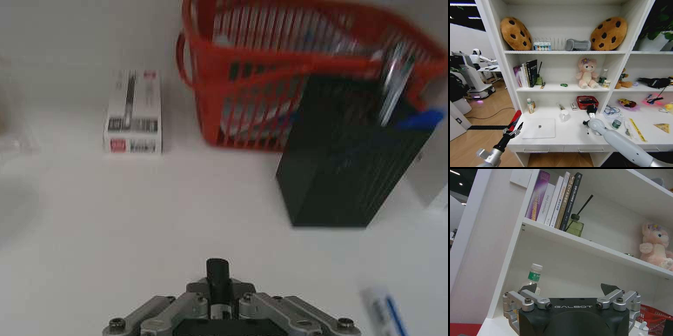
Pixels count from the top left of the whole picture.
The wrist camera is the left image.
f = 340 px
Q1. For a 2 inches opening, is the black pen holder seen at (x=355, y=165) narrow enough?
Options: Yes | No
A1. No

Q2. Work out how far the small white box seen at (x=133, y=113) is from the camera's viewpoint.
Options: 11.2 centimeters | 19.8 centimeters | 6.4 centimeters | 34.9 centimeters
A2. 34.9 centimeters

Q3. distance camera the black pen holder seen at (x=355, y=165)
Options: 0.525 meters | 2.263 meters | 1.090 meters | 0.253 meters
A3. 0.253 meters

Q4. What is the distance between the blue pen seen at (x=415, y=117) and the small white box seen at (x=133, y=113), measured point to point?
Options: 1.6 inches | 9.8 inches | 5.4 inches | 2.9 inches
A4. 9.8 inches

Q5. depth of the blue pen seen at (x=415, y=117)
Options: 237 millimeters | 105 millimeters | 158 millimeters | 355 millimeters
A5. 237 millimeters

